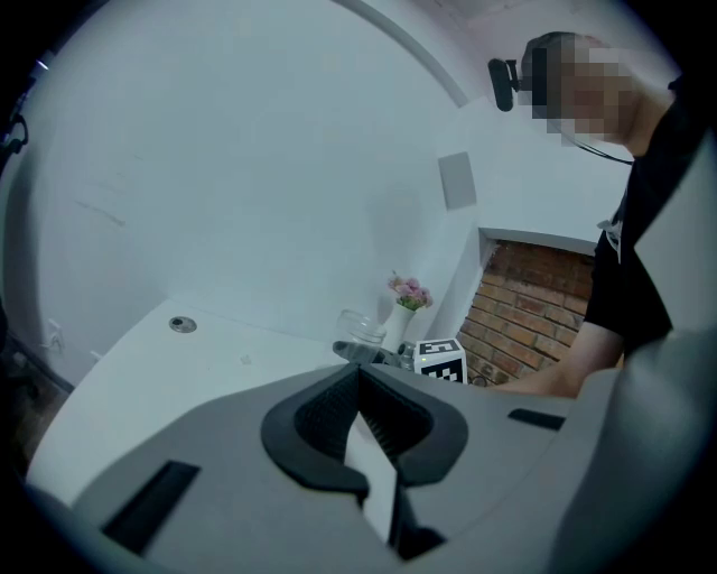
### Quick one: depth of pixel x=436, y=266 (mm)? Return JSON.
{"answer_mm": 641}

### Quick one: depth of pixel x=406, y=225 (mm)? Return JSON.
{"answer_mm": 602}

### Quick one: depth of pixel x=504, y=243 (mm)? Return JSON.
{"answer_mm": 596}

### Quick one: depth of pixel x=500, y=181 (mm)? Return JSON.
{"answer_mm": 528}

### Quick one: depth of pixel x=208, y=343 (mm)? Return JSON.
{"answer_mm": 303}

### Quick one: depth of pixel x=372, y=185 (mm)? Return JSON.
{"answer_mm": 506}

